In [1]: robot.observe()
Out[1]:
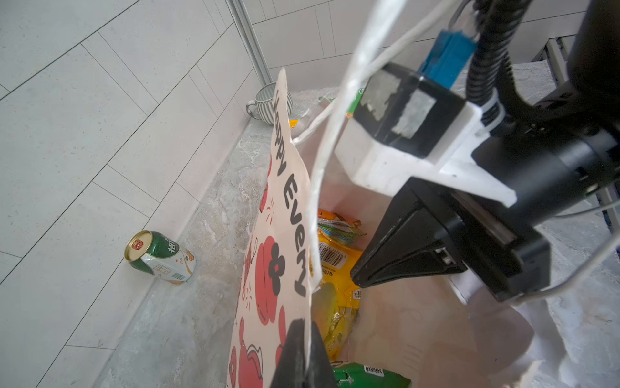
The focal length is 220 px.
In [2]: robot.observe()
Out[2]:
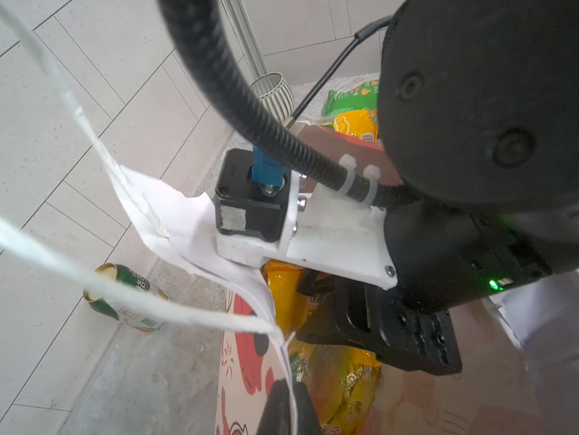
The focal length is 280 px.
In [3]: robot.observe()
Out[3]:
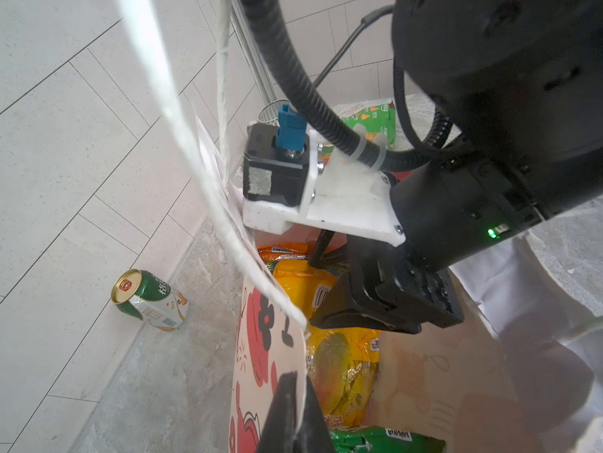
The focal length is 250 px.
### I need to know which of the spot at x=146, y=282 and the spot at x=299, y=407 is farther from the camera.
spot at x=146, y=282

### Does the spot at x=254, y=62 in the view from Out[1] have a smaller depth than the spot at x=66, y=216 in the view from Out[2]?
No.

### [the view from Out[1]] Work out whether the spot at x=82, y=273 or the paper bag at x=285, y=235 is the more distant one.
spot at x=82, y=273

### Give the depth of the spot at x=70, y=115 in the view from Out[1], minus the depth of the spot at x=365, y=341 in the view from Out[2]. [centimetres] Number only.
21

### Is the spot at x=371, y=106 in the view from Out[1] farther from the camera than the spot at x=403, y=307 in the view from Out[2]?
No.

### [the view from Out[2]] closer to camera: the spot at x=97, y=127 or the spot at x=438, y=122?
spot at x=438, y=122

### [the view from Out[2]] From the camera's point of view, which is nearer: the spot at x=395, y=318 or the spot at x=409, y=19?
spot at x=409, y=19

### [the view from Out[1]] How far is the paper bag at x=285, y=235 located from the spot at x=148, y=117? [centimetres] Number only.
49

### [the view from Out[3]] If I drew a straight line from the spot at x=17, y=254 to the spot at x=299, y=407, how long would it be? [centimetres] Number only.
47

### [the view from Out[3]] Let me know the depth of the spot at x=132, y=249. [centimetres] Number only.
46

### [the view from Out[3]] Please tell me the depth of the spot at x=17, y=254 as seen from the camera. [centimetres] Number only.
33

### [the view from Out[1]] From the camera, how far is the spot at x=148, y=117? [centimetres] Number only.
45

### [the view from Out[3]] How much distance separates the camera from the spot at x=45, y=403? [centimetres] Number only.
36

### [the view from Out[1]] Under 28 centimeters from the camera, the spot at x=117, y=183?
No.

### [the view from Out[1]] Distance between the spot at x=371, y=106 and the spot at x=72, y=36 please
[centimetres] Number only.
51

